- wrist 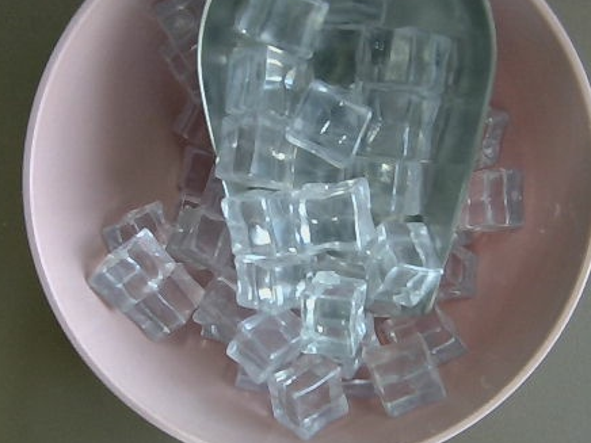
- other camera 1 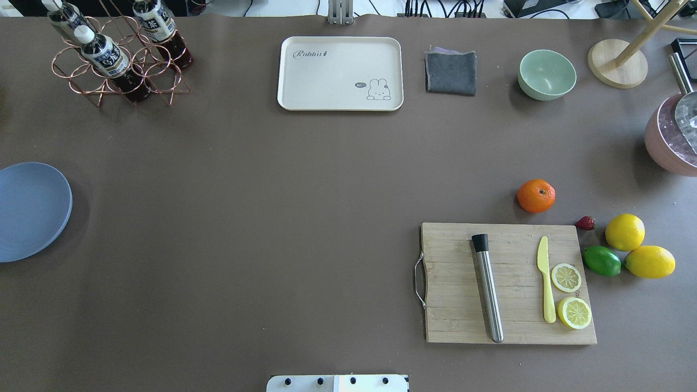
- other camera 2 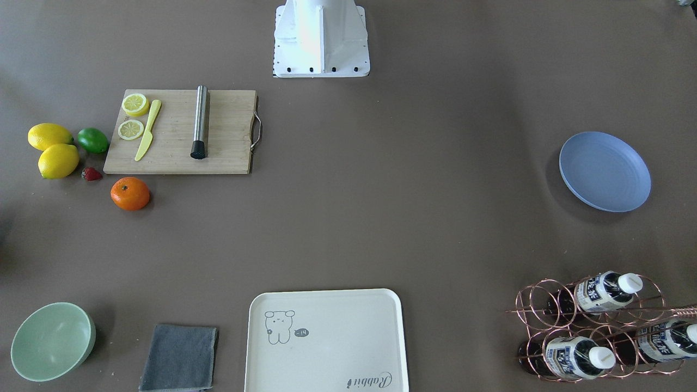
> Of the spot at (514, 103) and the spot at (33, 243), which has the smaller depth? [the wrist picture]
The spot at (33, 243)
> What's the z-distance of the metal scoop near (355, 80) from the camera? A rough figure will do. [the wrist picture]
Approximately 0.23 m
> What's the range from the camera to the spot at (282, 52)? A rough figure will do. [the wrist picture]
Approximately 0.23 m
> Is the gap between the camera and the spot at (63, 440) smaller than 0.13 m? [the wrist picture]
Nope
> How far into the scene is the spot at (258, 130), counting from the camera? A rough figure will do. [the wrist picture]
Approximately 0.23 m
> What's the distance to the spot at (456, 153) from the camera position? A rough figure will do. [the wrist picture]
Approximately 0.22 m
